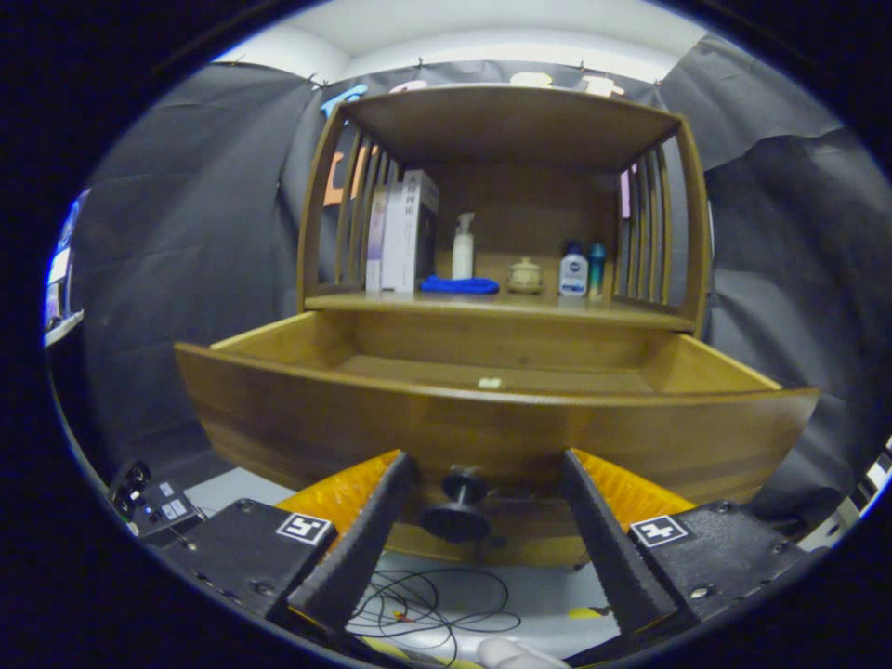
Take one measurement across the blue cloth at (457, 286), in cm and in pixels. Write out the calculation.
Physical span ≈ 14.9 cm
Edges: (421, 285), (499, 289)
Span in pixels = √((499 − 421)² + (289 − 285)²) = 78 px
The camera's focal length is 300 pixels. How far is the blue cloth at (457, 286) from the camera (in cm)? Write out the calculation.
Distance = focal length × physical span / span in pixels = 300 × 14.9 / 78 = 57.3 cm
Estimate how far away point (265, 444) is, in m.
0.18
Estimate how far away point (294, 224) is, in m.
0.93
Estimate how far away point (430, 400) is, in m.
0.15
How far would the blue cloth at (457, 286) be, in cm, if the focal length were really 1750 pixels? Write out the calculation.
Distance = focal length × physical span / span in pixels = 1750 × 14.9 / 78 = 334.3 cm
